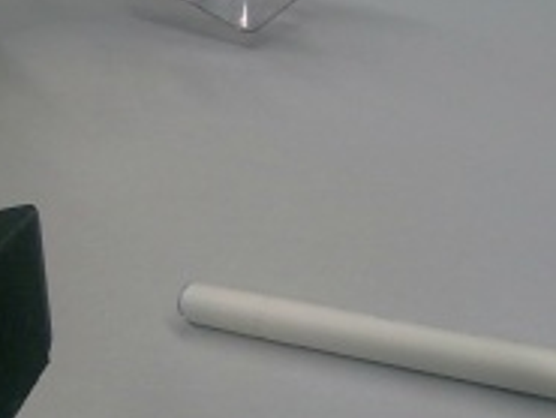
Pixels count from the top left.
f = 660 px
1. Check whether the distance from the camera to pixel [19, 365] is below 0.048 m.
no
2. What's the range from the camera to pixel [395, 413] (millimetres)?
175 mm
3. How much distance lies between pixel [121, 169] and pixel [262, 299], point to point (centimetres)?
12.1 cm
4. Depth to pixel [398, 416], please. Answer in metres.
0.174 m
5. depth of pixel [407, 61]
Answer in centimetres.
35.9 cm
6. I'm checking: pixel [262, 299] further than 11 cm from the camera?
yes
